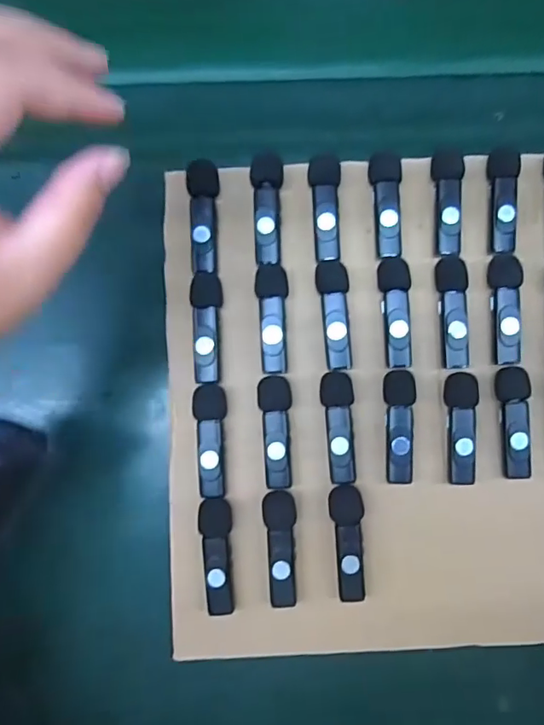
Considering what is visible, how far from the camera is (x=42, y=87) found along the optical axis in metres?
0.175

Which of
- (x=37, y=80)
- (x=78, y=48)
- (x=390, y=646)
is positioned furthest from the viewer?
(x=390, y=646)

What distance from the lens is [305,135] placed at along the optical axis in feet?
1.061

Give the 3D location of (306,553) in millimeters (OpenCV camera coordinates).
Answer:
(21, 113, 304)

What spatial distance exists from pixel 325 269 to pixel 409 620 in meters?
0.213

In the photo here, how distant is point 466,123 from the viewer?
1.058ft

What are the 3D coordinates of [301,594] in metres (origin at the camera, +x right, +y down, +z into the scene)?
(0.018, 0.135, 0.300)

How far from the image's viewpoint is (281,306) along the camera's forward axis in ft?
1.015

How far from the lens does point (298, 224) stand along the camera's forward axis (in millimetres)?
319

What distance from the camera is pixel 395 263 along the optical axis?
307 millimetres

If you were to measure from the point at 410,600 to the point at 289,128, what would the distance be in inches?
11.64

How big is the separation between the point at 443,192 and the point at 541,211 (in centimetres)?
6.4

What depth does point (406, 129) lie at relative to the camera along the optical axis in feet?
1.049

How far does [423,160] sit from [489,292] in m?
0.088

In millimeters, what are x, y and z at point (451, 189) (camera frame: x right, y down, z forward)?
(108, -103, 305)

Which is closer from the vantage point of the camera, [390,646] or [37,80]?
[37,80]

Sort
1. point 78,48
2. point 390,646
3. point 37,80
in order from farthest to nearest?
point 390,646
point 78,48
point 37,80

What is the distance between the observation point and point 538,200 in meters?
0.311

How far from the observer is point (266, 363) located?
309 millimetres

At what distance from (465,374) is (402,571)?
123 mm

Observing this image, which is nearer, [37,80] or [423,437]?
[37,80]

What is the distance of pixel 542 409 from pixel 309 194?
193 millimetres
